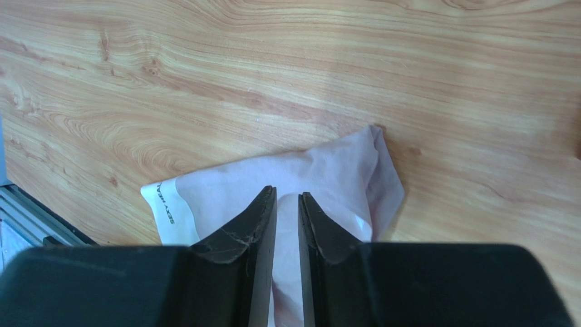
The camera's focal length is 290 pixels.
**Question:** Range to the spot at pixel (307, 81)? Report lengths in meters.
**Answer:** 0.233 m

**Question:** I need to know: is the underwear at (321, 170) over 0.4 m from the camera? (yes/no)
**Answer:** no

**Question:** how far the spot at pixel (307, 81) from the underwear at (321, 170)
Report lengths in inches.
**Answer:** 2.8 in

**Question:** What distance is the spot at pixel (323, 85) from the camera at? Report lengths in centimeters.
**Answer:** 22.7 cm

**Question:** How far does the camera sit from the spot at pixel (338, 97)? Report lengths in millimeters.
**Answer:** 223 mm

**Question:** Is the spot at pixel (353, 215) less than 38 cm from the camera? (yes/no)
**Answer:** yes

